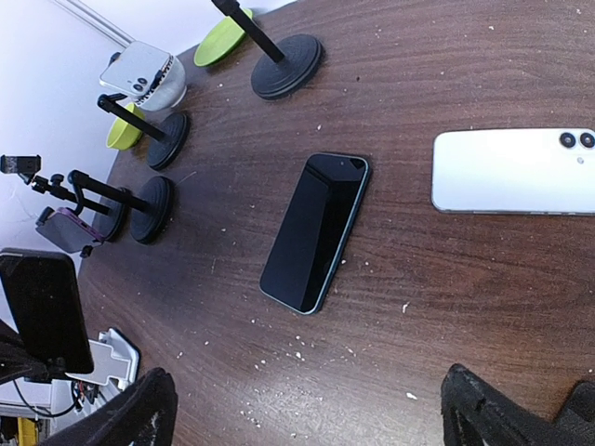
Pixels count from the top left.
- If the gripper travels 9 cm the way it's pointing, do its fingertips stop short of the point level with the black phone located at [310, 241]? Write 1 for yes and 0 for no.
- 1
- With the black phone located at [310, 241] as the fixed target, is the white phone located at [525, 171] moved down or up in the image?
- Down
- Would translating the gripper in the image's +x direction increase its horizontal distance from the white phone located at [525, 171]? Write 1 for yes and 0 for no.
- 0
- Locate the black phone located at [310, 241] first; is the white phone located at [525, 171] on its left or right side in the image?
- Right
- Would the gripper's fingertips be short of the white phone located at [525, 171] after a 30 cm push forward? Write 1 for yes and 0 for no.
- 0
